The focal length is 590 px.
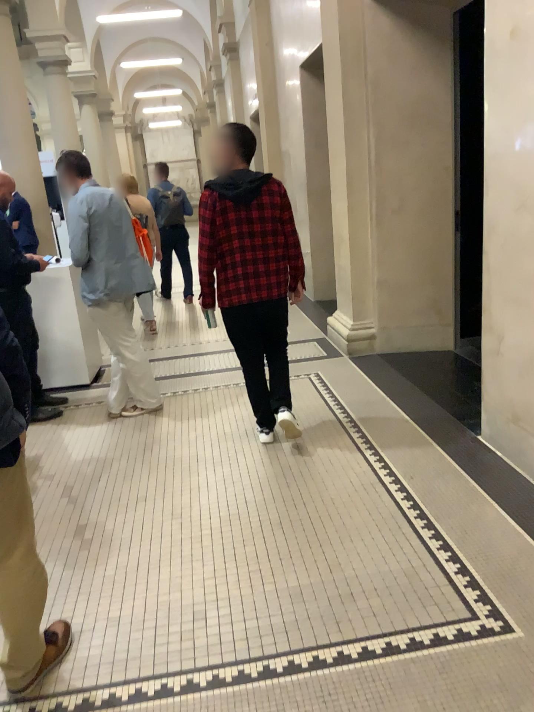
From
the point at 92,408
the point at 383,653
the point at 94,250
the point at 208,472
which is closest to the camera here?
the point at 383,653

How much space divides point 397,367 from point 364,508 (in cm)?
206

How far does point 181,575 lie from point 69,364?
2805mm

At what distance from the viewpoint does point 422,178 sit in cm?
459

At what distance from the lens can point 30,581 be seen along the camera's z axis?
1734mm

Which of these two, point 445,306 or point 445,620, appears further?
point 445,306

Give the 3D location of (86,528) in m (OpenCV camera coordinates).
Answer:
(-0.84, 0.81, 2.75)

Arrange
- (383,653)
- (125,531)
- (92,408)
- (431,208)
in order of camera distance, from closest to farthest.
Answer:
(383,653) < (125,531) < (92,408) < (431,208)

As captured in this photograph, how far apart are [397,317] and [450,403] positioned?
50.2 inches

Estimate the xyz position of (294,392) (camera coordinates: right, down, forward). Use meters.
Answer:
(0.20, 0.28, 4.36)

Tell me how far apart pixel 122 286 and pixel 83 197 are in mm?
598

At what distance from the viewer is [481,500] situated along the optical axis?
2.68 m

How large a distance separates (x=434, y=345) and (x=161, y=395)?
7.45 feet

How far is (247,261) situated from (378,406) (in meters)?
1.43

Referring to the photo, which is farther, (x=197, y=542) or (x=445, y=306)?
(x=445, y=306)

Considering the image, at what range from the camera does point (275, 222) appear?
10.2 feet

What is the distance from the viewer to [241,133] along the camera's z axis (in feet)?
10.2

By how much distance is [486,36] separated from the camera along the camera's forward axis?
260cm

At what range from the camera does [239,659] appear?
1917mm

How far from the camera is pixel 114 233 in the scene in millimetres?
3732

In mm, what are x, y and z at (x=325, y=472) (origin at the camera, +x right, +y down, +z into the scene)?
(299, 620, 3098)

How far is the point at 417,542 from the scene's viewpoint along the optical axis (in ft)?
7.97

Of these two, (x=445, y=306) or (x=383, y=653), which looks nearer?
(x=383, y=653)
